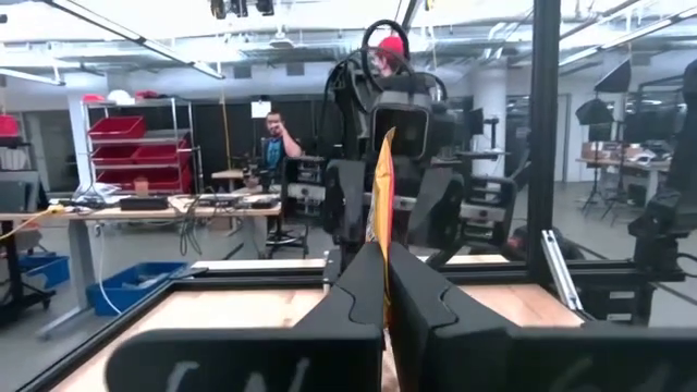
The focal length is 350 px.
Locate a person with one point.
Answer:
(273, 135)

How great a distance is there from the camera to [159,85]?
4.815m

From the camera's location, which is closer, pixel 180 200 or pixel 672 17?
pixel 180 200

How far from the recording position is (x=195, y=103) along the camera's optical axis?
4652 millimetres

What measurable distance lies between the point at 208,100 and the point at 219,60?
584 mm

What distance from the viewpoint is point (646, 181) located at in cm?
422.9

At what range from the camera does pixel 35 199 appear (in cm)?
204.4

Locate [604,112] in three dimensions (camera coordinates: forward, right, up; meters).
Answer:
(4.478, 3.255, 1.109)

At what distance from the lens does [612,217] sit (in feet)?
13.556

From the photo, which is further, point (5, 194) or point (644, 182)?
point (644, 182)

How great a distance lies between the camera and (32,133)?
4.453 meters

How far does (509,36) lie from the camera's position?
15.060ft

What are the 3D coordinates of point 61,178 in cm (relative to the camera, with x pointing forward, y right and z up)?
(452.7, -376.5, 27.3)

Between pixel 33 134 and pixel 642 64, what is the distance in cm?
786.6

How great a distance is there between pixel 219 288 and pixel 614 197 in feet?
16.961

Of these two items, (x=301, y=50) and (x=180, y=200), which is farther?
(x=301, y=50)

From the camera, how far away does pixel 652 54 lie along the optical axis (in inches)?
177.25

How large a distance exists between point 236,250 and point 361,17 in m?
3.260
